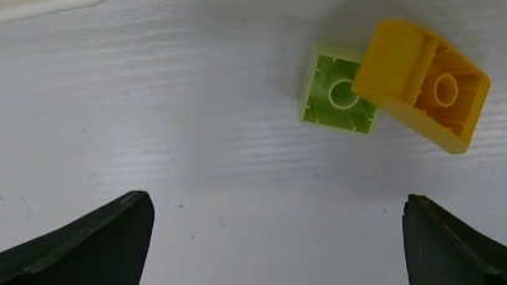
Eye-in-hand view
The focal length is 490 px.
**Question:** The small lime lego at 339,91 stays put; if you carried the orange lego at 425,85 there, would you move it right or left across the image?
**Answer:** Left

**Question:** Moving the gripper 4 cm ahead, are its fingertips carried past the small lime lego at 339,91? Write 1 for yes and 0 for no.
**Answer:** 0

